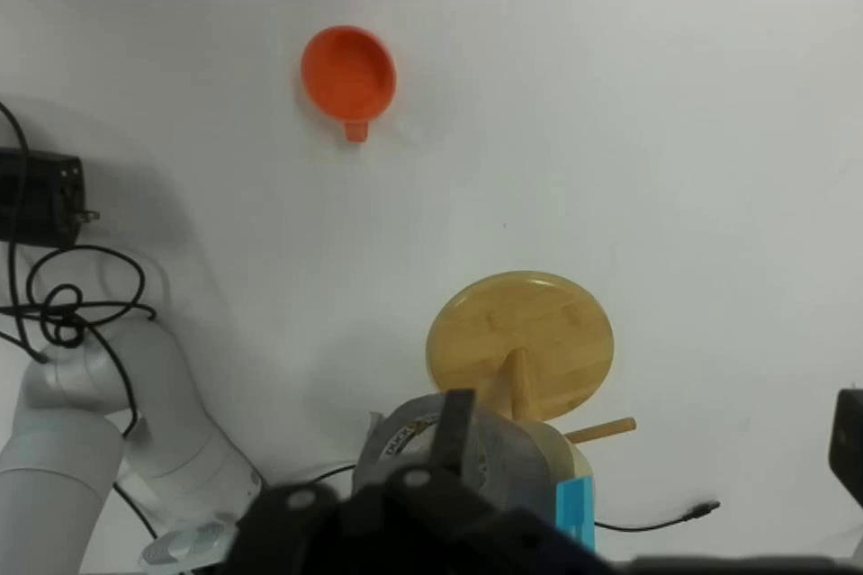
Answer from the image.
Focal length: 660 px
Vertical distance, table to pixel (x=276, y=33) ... 0.0 centimeters
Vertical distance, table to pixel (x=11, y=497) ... 17.1 centimeters
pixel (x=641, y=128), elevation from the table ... 0.0 centimeters
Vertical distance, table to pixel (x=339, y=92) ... 2.4 centimeters
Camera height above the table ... 47.7 centimeters
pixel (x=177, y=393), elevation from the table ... 2.7 centimeters
